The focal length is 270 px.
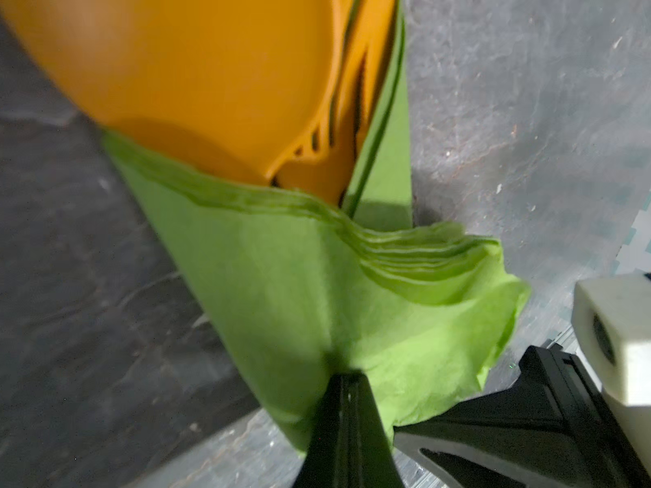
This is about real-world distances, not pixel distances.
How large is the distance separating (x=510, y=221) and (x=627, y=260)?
51.4cm

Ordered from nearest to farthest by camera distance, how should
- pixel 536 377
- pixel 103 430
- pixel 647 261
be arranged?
pixel 103 430 → pixel 536 377 → pixel 647 261

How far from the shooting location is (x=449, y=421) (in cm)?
13.4

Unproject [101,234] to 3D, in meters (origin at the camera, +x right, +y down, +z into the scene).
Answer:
(-0.041, -0.002, 0.054)

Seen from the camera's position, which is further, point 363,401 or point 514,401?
point 514,401

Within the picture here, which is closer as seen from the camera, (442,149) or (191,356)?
(191,356)

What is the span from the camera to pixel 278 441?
4.20 inches

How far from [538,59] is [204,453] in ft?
0.598

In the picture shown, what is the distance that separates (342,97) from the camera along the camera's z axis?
0.064 metres

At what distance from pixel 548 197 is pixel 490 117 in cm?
10.2

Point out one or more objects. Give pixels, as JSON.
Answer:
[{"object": "orange plastic utensils", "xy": [188, 76]}, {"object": "napkin", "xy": [290, 296]}]

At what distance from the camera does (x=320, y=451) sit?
2.52 inches

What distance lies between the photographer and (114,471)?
2.96 inches

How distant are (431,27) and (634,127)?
28.0 centimetres

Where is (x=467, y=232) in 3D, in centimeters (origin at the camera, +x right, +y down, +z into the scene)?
(6.8, -0.5, 12.5)

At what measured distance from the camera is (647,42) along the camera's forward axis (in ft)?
0.524

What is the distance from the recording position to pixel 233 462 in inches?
3.84

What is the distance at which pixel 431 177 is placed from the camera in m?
0.096
